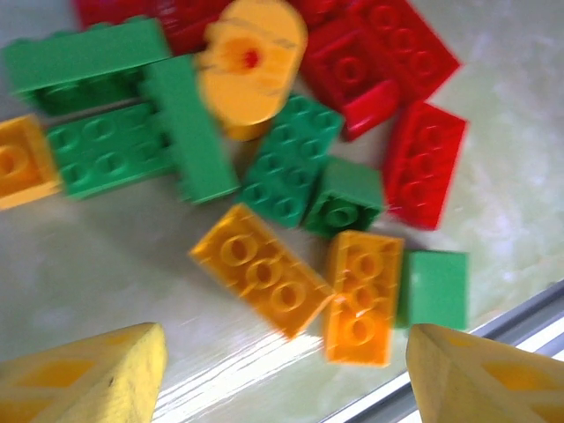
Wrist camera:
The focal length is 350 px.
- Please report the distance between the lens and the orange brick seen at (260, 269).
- 16.5 centimeters
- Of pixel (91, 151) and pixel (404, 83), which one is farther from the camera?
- pixel (404, 83)
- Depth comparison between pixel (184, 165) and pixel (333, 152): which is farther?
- pixel (333, 152)
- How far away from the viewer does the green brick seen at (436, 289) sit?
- 16.8 centimeters
